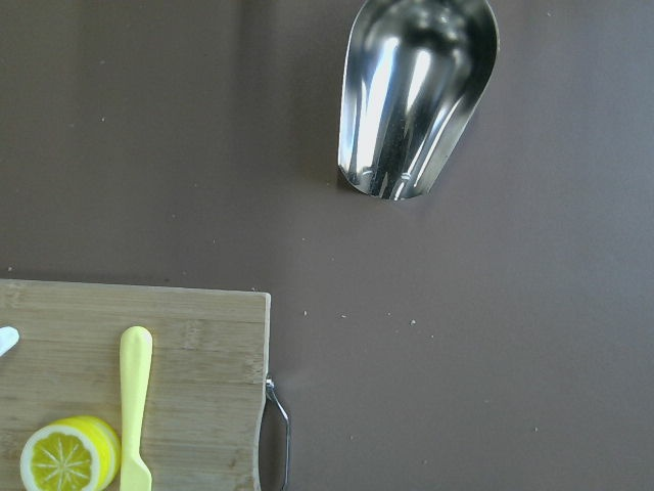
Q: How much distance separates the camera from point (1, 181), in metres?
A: ~0.358 metres
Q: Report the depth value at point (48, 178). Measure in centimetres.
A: ~35.7 centimetres
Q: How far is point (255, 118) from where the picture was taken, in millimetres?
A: ~352 millimetres
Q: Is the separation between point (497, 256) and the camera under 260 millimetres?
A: nope
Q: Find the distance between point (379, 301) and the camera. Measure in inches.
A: ~13.9 inches
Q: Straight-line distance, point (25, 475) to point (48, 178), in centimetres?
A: ~21.2 centimetres
